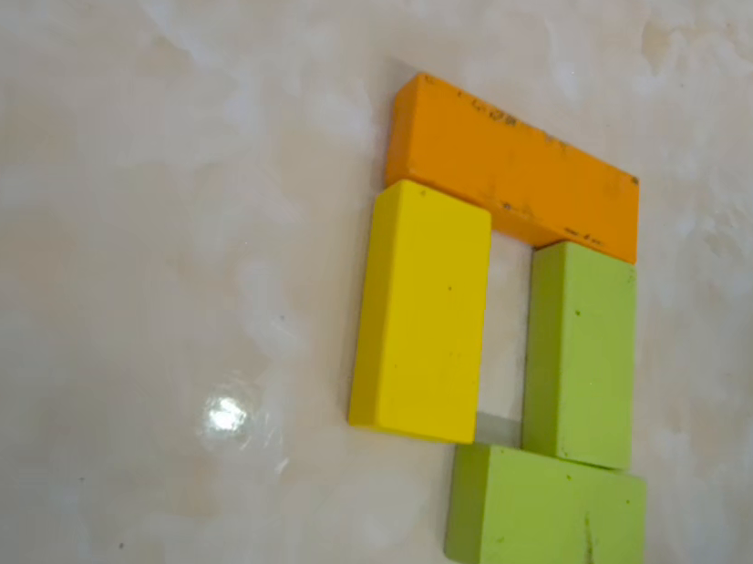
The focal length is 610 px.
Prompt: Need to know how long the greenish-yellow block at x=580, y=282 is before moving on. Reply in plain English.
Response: around 5.9 cm

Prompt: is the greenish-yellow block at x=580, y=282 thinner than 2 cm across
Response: no

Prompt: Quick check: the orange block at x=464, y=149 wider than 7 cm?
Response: no

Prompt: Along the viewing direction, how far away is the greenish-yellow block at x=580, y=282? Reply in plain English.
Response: Roughly 18.1 cm from the viewpoint.

